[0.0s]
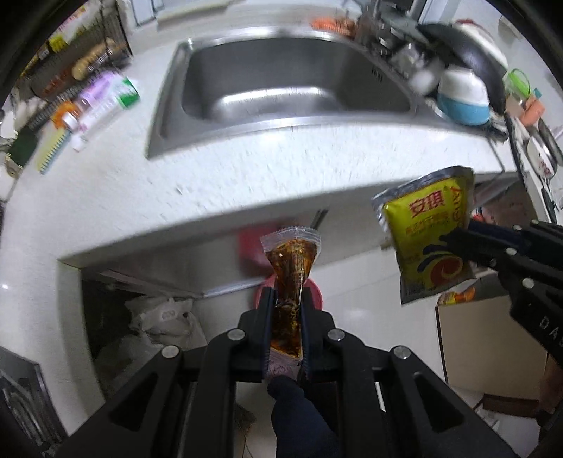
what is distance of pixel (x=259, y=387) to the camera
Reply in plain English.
Roughly 78.3 centimetres.
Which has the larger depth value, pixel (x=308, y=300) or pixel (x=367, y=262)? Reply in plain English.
Farther: pixel (x=367, y=262)
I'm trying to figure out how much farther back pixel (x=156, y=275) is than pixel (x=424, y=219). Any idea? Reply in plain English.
That's about 28.4 centimetres.
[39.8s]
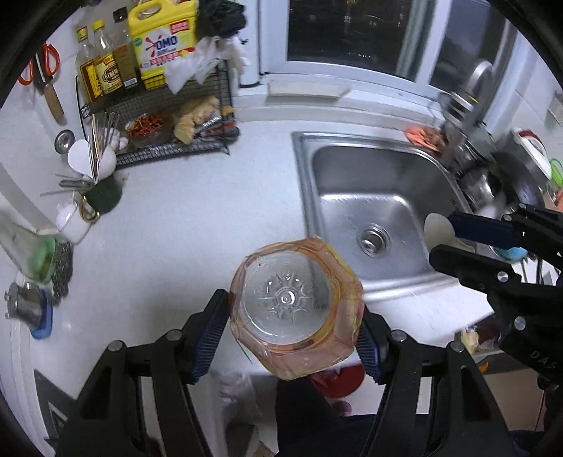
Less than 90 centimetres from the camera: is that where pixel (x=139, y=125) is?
Yes
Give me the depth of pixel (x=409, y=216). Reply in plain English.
Approximately 61.1 centimetres.
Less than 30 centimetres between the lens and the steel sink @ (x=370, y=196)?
No
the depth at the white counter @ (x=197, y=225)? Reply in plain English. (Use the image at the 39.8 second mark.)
Roughly 34.8 centimetres from the viewpoint.
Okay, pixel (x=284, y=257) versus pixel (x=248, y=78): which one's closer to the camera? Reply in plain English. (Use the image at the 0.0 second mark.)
It's pixel (x=284, y=257).
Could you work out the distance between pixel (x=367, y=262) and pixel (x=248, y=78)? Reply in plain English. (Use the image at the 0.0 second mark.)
It comes to 91.7 centimetres.
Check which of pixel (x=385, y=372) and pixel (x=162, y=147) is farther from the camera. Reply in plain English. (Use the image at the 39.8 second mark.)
Pixel (x=162, y=147), it's more distant.
